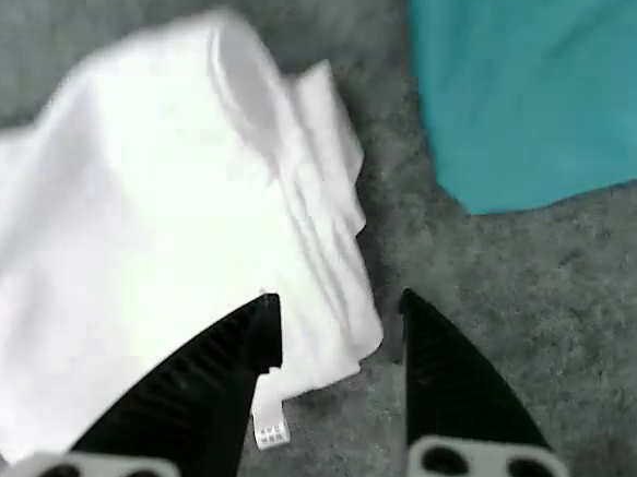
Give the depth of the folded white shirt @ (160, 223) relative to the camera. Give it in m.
Around 0.217 m.
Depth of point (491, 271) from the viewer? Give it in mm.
Around 240 mm.
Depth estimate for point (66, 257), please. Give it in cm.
Around 21.8 cm.
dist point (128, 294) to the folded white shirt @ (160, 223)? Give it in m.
Around 0.036 m.
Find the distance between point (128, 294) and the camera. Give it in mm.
Around 222 mm.
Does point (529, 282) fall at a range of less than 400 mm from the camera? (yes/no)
Yes.
